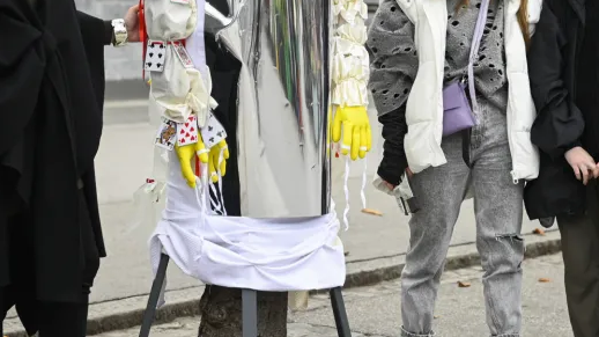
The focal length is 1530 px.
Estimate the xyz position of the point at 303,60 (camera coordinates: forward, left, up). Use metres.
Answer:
(4.69, -0.01, 0.33)

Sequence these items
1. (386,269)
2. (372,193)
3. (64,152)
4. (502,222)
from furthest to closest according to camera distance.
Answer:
(372,193), (386,269), (502,222), (64,152)

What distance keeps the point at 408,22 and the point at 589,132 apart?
767 mm

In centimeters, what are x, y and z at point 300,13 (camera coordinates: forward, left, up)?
(466, 0, 47)

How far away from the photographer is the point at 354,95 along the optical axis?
15.9 feet

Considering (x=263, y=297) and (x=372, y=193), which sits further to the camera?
(x=372, y=193)

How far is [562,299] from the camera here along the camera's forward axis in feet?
25.3

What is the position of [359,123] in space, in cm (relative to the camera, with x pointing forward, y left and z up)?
(488, -19, 14)

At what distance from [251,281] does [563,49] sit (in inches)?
61.8

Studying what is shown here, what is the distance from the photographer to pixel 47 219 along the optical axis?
179 inches

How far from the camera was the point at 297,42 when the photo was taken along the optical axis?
184 inches

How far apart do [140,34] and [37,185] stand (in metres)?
0.58

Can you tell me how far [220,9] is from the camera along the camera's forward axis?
461 cm

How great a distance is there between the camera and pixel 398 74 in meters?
5.62

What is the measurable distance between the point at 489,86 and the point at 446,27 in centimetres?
27

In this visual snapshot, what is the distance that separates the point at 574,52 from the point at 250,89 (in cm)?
141

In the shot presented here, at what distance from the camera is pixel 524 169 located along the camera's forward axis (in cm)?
547

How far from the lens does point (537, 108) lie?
547 centimetres

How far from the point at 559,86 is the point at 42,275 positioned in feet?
6.56

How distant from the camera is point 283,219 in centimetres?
477

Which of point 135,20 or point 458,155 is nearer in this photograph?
point 135,20

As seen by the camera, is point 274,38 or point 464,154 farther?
point 464,154

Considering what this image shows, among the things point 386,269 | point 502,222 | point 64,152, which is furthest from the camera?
point 386,269
